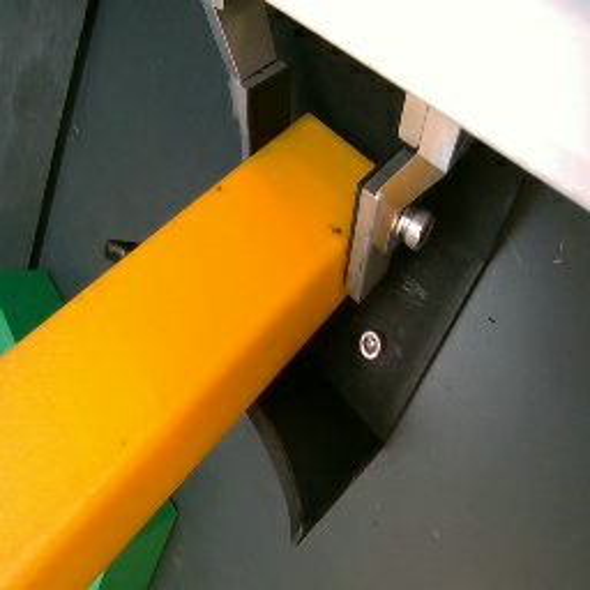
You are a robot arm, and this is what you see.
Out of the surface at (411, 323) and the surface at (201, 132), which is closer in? the surface at (411, 323)
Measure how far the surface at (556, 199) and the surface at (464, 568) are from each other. 11.5 cm
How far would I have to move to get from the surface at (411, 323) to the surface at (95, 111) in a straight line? 28.3 cm
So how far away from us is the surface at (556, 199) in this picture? 13.0 cm
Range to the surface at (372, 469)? 16.9 cm
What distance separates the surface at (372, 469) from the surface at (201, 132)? 17.8 cm
